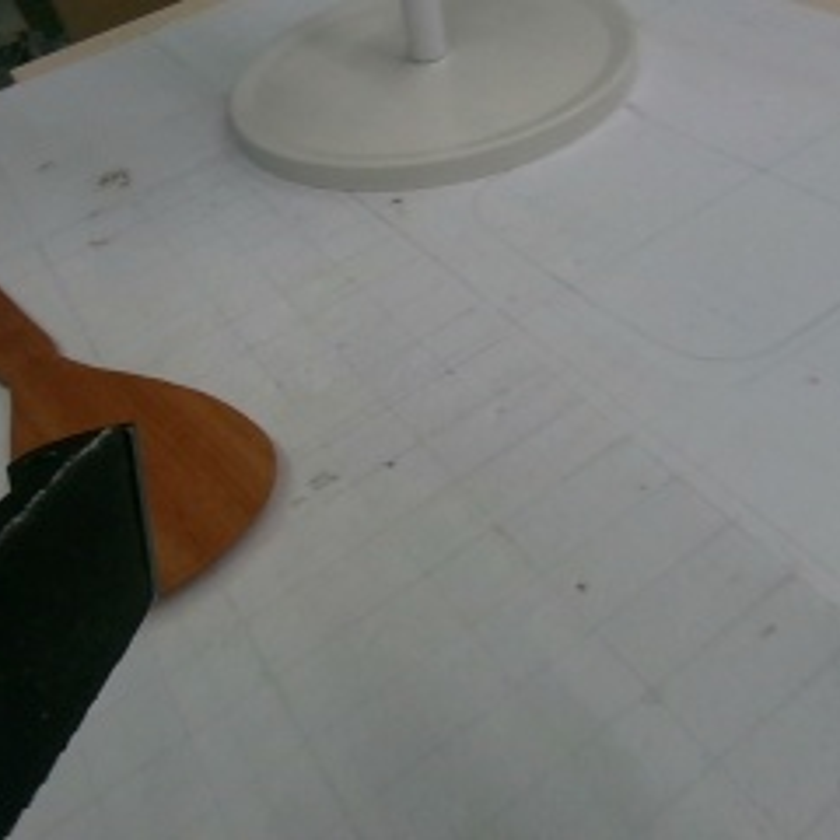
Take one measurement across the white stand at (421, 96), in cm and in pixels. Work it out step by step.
Physical span ≈ 19.7 cm
Opposite edges: (232, 96), (621, 96)
Span in pixels = 621 − 232 = 389 px
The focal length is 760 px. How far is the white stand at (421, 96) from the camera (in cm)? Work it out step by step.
Distance from the camera = focal length × physical span / span in pixels = 760 × 19.7 / 389 = 38.5 cm
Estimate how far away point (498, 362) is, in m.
0.252
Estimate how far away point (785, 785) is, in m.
0.157
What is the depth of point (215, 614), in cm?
20.5
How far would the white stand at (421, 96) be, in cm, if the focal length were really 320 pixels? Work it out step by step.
Distance from the camera = focal length × physical span / span in pixels = 320 × 19.7 / 389 = 16.2 cm
